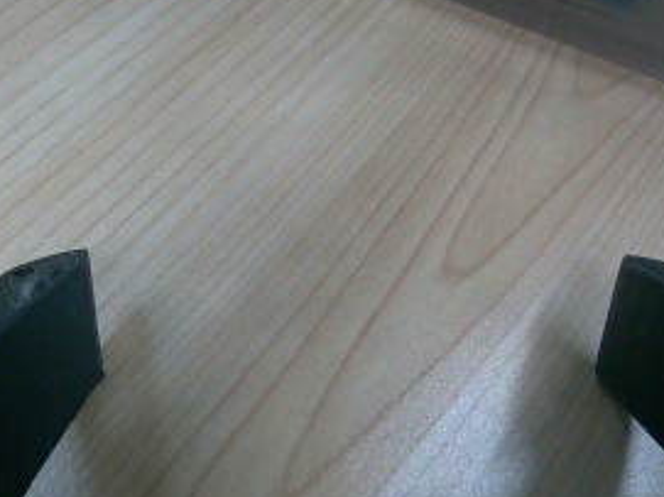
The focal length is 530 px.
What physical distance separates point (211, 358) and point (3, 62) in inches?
3.62

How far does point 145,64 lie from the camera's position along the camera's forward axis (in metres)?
0.126

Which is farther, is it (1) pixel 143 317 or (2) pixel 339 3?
(2) pixel 339 3

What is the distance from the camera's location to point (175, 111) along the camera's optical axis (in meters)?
0.120

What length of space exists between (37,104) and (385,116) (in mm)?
80

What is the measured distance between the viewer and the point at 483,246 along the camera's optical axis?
0.109 metres

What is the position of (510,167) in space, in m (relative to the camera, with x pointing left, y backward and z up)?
(-0.039, -0.118, 0.017)

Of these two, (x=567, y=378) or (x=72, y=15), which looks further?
(x=72, y=15)

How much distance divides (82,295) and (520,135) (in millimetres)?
97

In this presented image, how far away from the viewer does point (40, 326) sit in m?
0.068

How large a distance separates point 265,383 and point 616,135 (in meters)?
0.095

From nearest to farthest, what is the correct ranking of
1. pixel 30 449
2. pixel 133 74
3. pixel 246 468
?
pixel 30 449
pixel 246 468
pixel 133 74

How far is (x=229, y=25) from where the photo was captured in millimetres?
133

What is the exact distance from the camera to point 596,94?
12.9 centimetres

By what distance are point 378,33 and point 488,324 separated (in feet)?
0.255

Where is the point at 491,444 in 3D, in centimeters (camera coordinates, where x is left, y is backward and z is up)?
(-2.7, -9.2, -3.4)

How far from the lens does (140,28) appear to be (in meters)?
0.131

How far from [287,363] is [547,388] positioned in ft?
0.154

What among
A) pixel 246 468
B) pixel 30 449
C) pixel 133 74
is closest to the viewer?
pixel 30 449

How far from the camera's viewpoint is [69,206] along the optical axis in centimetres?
10.8

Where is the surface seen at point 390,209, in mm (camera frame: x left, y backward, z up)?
(-12, -112, 8)

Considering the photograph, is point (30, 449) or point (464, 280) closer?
point (30, 449)

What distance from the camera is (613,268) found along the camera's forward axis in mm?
109
